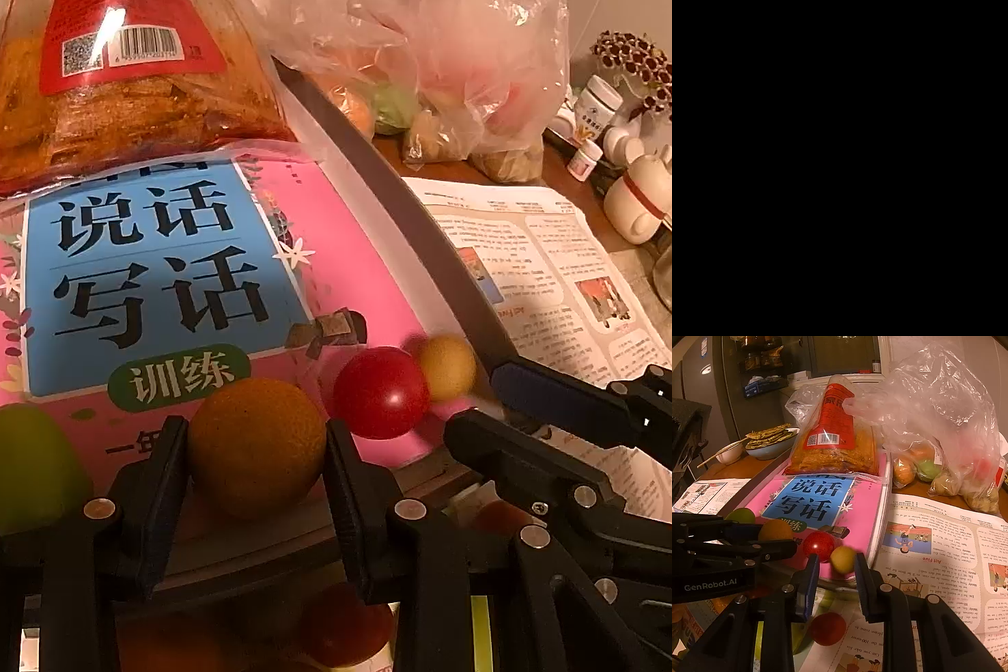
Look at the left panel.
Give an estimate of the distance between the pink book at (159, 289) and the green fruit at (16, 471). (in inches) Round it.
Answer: 4 in
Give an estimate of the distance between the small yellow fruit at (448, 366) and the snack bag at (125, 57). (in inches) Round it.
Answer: 8 in
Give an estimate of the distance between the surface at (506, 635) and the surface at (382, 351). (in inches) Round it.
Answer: 4 in
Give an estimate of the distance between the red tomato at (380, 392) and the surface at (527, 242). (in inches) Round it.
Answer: 8 in
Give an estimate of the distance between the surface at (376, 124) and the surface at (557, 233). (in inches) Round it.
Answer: 7 in
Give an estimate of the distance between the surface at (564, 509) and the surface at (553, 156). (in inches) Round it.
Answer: 18 in
